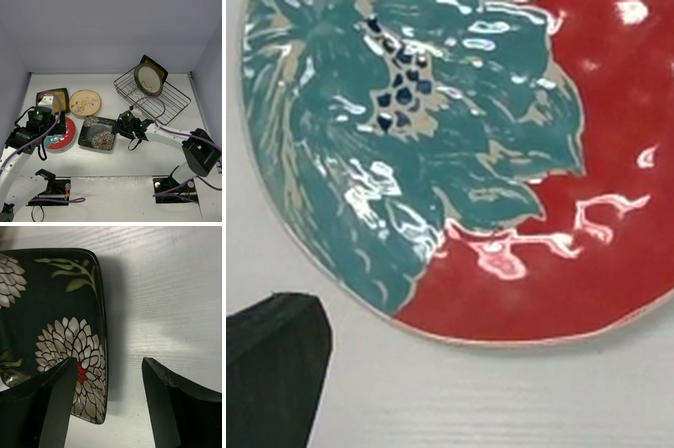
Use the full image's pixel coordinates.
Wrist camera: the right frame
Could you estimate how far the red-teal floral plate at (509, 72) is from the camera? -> ~14 inches
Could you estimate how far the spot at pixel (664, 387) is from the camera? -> ~14 inches
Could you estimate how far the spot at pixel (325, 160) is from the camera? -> ~14 inches
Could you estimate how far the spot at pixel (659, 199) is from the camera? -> ~13 inches
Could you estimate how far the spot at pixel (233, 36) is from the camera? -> ~15 inches
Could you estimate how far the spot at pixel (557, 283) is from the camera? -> ~13 inches
